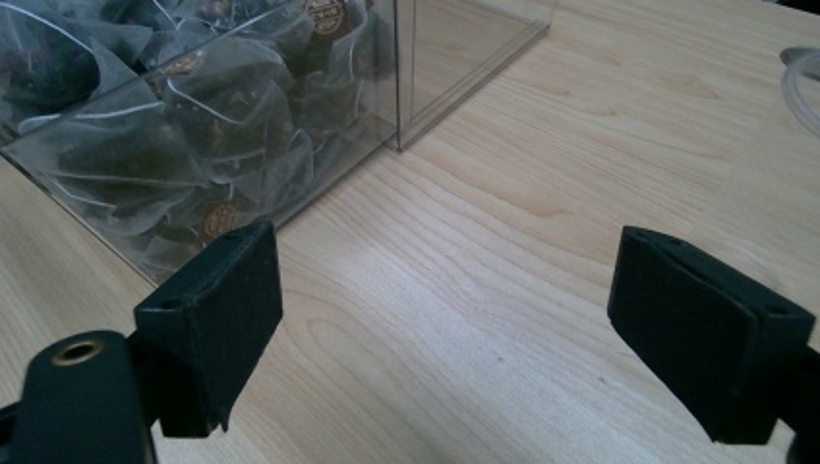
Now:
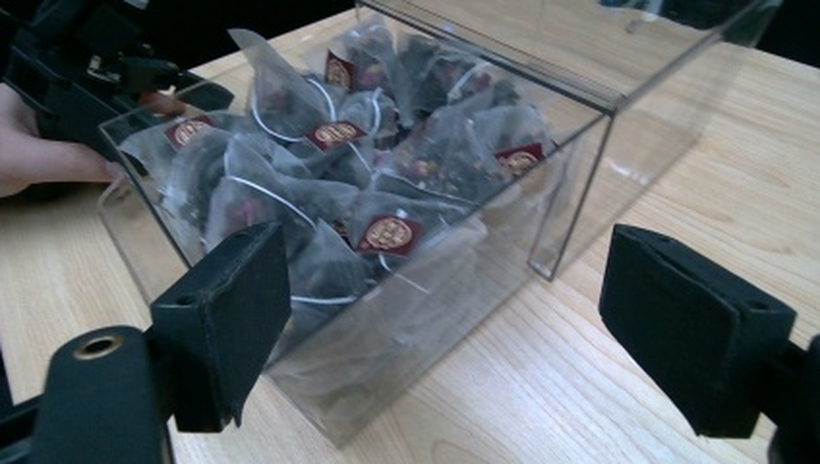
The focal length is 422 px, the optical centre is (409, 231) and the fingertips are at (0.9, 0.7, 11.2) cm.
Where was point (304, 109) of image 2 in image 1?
out of view
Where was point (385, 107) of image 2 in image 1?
out of view
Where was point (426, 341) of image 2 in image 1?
[255, 192]
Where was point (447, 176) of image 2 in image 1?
[241, 12]
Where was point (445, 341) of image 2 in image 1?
[287, 202]
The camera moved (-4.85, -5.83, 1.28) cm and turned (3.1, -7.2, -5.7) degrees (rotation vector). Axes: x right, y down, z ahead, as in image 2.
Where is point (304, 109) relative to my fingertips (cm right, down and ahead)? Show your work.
Match in image 1: out of view, so can't triangulate
Depth ≈ 17.6 cm
Right of the camera = (x − centre x) × depth / focal length = (304 − 409) × 17.6 / 422 = -4.4 cm
Down from the camera = (y − centre y) × depth / focal length = (109 − 231) × 17.6 / 422 = -5.1 cm
Offset = (right, down, depth) − fingertips = (-4.4, -5.1, 17.6) − (0.9, 0.7, 11.2) = (-5.3, -5.8, 6.4) cm
Between the fingers? no
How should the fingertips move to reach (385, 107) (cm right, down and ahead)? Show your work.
Match in image 1: out of view, so can't triangulate
Depth ≈ 19.0 cm
Right of the camera = (x − centre x) × depth / focal length = (385 − 409) × 19.0 / 422 = -1.1 cm
Down from the camera = (y − centre y) × depth / focal length = (107 − 231) × 19.0 / 422 = -5.6 cm
Offset = (right, down, depth) − fingertips = (-1.1, -5.6, 19.0) − (0.9, 0.7, 11.2) = (-2.0, -6.3, 7.8) cm
Between the fingers? no
